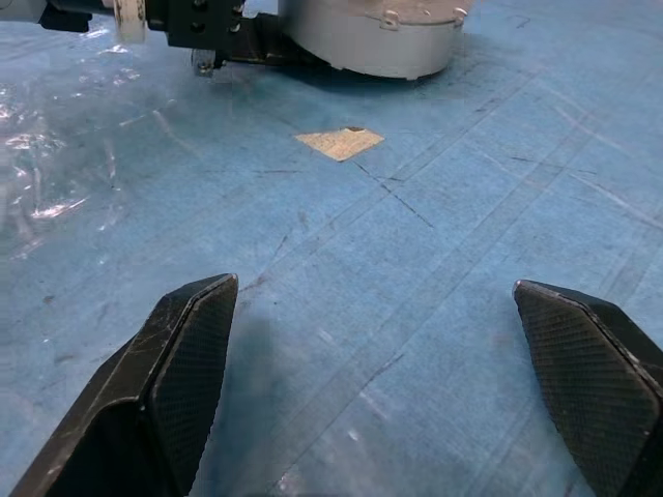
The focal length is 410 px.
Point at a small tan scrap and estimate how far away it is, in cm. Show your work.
Pixel: (344, 144)
Endpoints: (314, 149), (382, 138)
Size in the image = √((382 − 314)² + (149 − 138)²) = 69 px
Real size ≈ 2.9 cm
Distance = focal length × real size ÷ size in the image = 410 × 2.9 ÷ 69 = 17.2 cm
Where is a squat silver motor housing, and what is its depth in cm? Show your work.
Pixel: (387, 38)
Endpoints: (293, 39), (456, 39)
Size in the image = 456 − 293 = 163 px
Real size ≈ 7.3 cm
Distance = focal length × real size ÷ size in the image = 410 × 7.3 ÷ 163 = 18.4 cm
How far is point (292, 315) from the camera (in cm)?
11.5
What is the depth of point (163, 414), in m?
0.061
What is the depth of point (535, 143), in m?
0.162
